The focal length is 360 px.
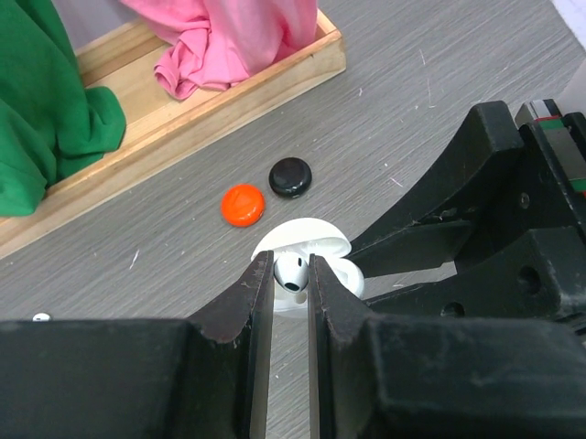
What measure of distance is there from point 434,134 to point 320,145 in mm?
129

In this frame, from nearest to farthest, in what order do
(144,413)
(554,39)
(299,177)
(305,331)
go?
(144,413), (305,331), (299,177), (554,39)

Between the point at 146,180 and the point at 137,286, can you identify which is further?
the point at 146,180

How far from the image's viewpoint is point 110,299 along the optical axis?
1.316 ft

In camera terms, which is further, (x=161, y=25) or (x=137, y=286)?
(x=161, y=25)

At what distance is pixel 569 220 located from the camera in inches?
3.82

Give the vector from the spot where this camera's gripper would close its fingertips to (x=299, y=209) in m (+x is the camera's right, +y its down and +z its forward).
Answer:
(0.010, -0.029, 0.250)

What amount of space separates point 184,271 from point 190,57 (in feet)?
1.009

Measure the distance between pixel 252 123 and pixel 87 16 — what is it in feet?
1.020

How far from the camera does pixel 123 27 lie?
0.518 metres

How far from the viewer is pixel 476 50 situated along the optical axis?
440 mm

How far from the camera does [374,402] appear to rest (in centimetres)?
4.0

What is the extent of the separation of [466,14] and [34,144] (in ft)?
1.786

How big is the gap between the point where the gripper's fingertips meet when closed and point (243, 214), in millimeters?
248

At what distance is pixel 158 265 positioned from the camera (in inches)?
15.98

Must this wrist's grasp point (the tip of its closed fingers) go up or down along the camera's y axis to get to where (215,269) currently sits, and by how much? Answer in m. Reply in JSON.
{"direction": "down", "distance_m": 0.036}

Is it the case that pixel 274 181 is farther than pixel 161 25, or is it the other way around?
pixel 161 25

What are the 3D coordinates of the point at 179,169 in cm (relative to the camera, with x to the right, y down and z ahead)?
(-14.4, -6.5, 45.5)

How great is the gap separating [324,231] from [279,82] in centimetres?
32.7

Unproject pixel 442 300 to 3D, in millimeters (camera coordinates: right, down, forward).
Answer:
(53, 28, 127)

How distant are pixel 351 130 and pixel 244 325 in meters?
0.384

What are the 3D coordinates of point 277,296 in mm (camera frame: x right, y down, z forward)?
(-7, 35, 165)

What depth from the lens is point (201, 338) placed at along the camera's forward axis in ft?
0.136

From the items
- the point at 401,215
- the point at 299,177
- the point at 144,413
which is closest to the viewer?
the point at 144,413

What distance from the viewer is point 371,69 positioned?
46.0cm

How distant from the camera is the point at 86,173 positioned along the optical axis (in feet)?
1.365

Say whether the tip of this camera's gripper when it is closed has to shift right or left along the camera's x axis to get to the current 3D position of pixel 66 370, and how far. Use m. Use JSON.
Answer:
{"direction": "left", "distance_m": 0.018}
